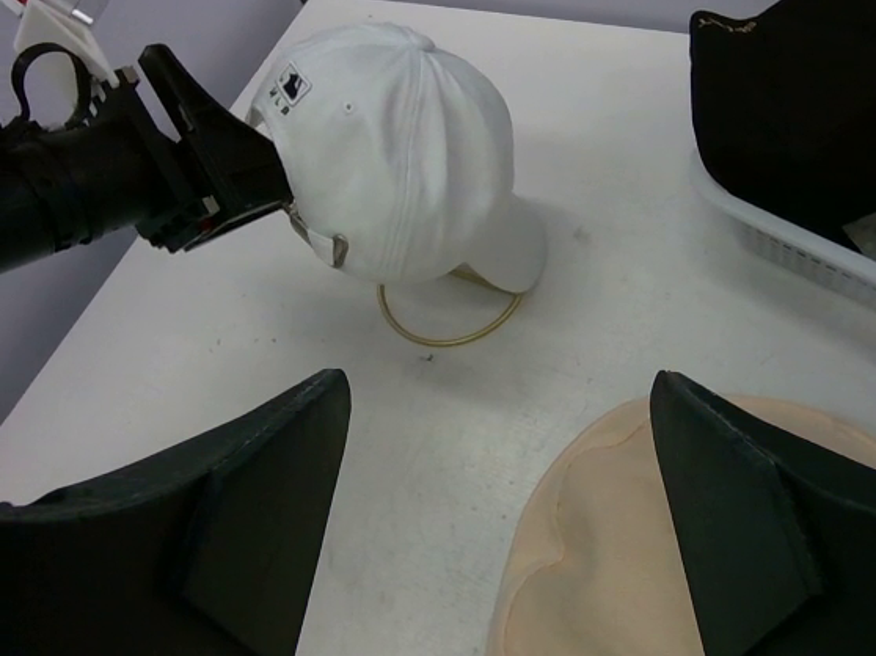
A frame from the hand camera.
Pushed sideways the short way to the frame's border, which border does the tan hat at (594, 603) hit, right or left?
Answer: Right.
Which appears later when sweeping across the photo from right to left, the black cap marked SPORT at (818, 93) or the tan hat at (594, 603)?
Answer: The tan hat.
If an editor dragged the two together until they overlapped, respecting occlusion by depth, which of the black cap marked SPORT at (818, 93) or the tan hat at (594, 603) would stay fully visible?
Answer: The tan hat.
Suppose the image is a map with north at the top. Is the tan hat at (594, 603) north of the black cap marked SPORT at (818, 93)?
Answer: No.
